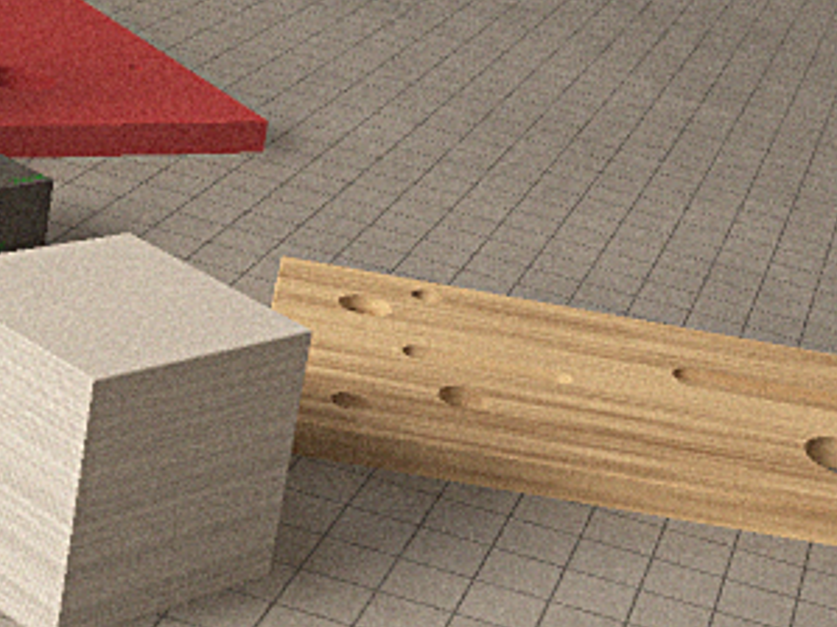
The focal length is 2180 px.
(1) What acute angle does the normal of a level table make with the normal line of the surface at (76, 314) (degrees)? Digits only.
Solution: 0
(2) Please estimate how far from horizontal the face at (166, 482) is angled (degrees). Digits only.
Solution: 90
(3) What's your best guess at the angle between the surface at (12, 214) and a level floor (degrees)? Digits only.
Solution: 90
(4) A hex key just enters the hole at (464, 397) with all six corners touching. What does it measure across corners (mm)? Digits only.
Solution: 14
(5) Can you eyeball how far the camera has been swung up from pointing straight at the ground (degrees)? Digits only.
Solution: 69
